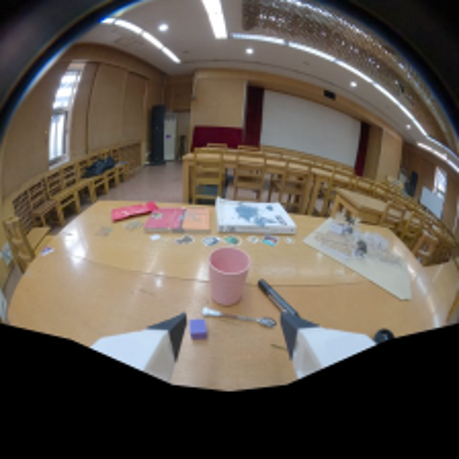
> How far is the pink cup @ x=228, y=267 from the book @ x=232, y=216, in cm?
My estimate is 29.1 cm.
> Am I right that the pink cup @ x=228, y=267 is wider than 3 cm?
yes
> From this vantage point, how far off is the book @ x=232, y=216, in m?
The depth is 0.643 m.
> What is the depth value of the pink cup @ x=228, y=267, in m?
0.384 m or so.
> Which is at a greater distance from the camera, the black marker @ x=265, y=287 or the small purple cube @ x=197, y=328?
The black marker, by depth.
